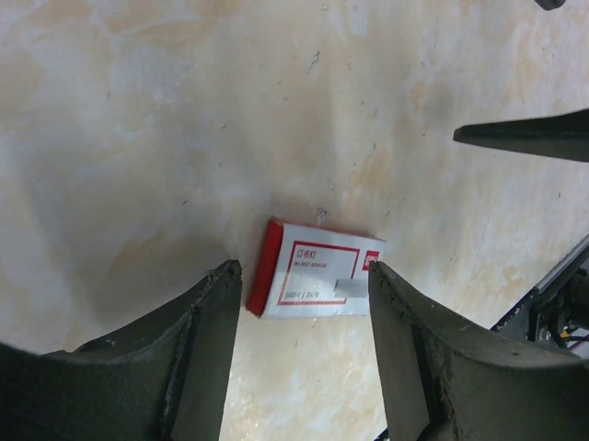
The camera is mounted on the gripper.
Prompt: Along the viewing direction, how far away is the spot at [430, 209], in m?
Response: 0.235 metres.

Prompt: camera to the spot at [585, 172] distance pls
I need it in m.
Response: 0.419 metres.

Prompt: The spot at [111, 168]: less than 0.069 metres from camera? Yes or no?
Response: No.

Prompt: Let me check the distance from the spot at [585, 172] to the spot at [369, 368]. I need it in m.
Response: 0.359 metres.

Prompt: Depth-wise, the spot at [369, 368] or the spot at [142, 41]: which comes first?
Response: The spot at [142, 41].

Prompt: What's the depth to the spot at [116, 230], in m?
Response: 0.123 metres.

